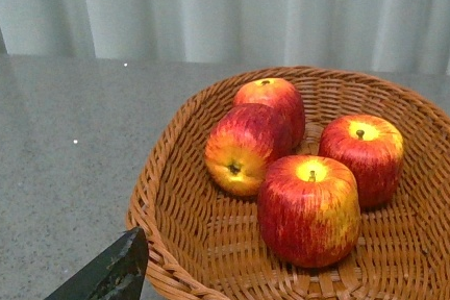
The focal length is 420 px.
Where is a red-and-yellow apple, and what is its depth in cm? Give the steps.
Position in the image: (249, 138)
Edge pixels: (217, 182), (275, 110)
Span in pixels = √((275 - 217)² + (182 - 110)²) = 92 px
Physical span ≈ 7.3 cm
Distance from the camera = focal length × physical span / span in pixels = 420 × 7.3 / 92 = 33.3 cm
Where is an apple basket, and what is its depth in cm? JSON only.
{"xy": [414, 286], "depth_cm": 26.5}
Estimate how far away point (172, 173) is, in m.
0.295
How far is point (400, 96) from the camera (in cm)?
40.7
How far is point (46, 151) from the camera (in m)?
0.419
